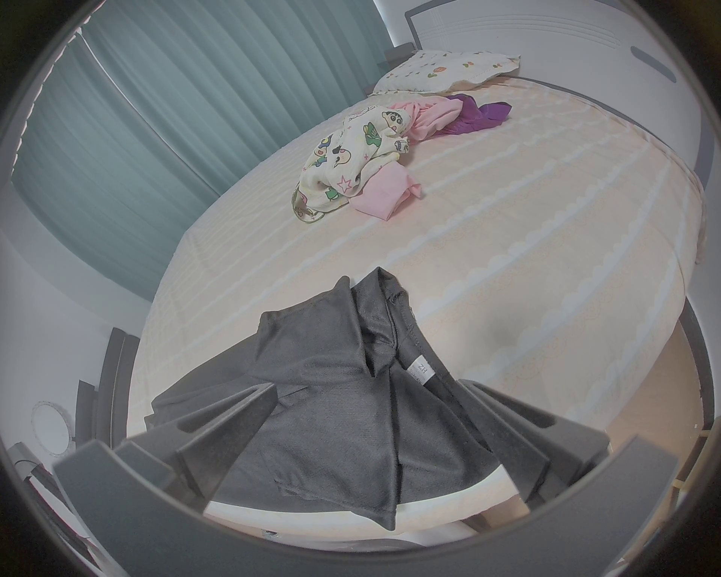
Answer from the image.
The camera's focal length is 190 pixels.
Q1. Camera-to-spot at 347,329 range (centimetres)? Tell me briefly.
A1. The camera is 18.4 cm from the spot at 347,329.

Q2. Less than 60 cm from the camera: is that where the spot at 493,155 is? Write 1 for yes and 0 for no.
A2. 1

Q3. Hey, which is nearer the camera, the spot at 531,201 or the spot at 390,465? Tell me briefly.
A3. Going with the spot at 390,465.

